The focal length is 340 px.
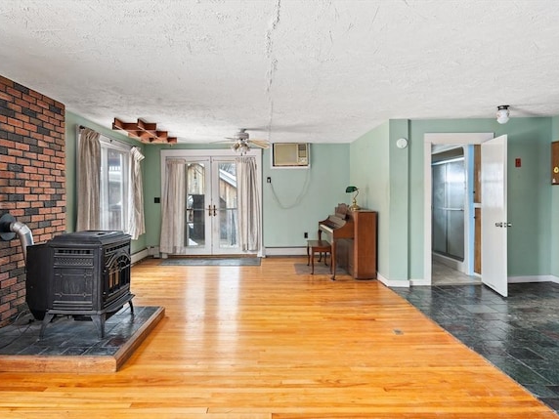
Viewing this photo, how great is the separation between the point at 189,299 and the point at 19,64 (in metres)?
2.76

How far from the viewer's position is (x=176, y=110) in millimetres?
3975

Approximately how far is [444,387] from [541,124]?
162 inches

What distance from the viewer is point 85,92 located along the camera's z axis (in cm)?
326

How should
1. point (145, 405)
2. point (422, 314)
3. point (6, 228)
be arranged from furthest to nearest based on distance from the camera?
point (422, 314) → point (6, 228) → point (145, 405)

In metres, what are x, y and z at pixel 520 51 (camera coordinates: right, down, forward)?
(1.71, -1.13, 2.43)

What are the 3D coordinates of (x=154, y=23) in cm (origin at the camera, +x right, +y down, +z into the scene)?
(-74, -110, 198)

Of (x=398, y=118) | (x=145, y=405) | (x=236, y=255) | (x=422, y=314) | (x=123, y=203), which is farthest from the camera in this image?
(x=236, y=255)

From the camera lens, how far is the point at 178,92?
3.28m

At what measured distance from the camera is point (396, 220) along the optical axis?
14.8 feet

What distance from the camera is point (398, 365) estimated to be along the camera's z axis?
241 cm

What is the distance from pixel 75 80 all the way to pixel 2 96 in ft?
2.00

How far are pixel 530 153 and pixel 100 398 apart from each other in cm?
546

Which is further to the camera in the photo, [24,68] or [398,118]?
[398,118]

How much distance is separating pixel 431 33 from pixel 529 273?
402 centimetres

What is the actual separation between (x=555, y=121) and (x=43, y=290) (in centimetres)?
608

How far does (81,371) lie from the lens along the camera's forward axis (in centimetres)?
228

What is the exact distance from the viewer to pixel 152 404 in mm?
1932

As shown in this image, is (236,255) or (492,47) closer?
(492,47)

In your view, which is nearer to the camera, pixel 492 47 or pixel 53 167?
pixel 492 47

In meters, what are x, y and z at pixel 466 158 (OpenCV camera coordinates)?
(2.94, -0.80, 5.36)

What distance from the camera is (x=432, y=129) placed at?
4507mm

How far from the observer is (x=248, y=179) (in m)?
6.65
